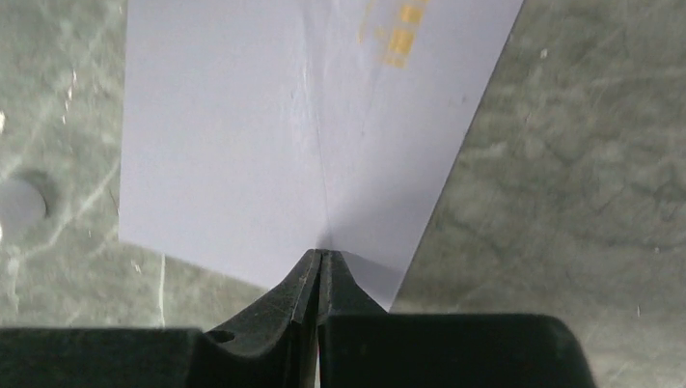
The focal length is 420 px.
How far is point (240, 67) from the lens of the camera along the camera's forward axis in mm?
131

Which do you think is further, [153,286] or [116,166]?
[153,286]

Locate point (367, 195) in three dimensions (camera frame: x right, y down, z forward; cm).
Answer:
(0.8, 0.1, 14.3)

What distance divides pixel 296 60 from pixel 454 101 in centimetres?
4.9

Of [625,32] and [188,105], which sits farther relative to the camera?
[188,105]

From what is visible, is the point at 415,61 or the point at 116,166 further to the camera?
the point at 116,166

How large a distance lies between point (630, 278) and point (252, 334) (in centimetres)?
13.4

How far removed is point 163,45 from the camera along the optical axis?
132 mm

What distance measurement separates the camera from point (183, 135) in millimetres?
144

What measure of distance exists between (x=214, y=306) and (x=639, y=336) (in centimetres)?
16.5

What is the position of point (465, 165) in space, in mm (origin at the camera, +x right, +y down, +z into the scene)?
(39, -9, 135)

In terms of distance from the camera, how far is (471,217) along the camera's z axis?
5.60 inches

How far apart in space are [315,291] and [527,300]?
87 millimetres

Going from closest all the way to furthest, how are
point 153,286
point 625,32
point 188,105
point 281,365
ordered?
point 281,365
point 625,32
point 188,105
point 153,286

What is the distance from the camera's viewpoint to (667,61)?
11.6 centimetres

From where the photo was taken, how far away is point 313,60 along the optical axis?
0.418ft

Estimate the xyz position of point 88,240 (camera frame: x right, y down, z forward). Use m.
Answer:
(-0.105, 0.019, 0.170)

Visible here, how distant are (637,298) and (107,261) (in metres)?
0.205

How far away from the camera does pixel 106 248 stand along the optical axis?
0.559ft

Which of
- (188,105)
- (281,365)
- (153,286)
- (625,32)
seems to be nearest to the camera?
(281,365)

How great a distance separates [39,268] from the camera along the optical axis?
0.181 m

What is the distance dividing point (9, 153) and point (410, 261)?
0.517 feet

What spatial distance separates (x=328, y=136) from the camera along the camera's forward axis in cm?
13.6
